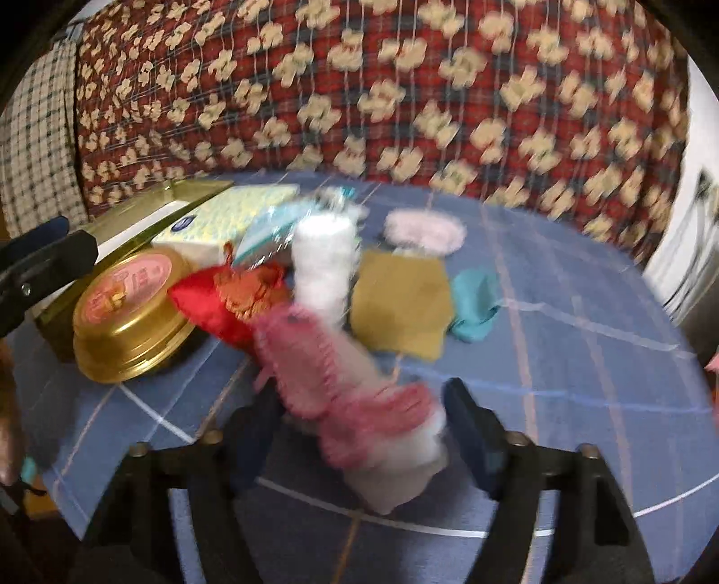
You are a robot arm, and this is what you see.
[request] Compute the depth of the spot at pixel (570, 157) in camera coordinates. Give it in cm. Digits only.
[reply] 31.8
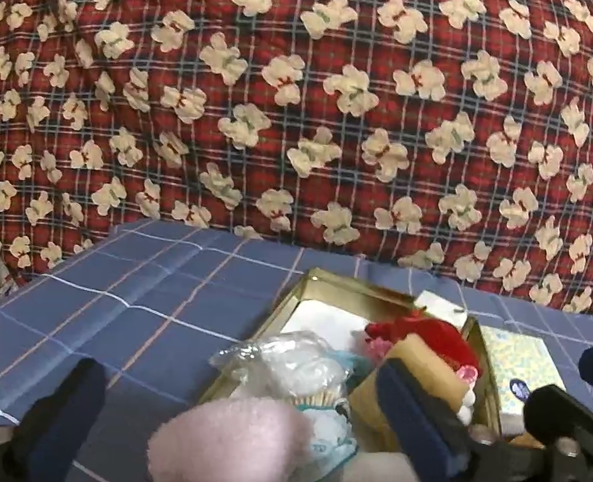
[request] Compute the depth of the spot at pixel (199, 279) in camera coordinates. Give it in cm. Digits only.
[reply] 41.4
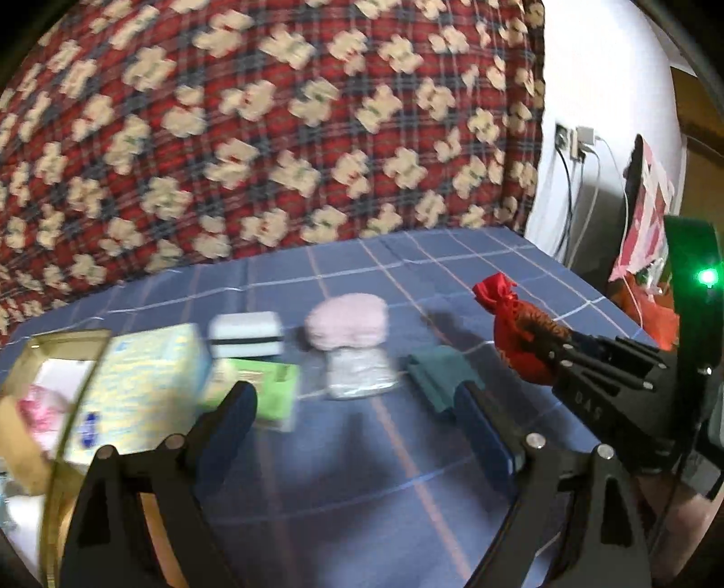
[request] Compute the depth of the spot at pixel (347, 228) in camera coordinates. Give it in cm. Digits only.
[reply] 46.1
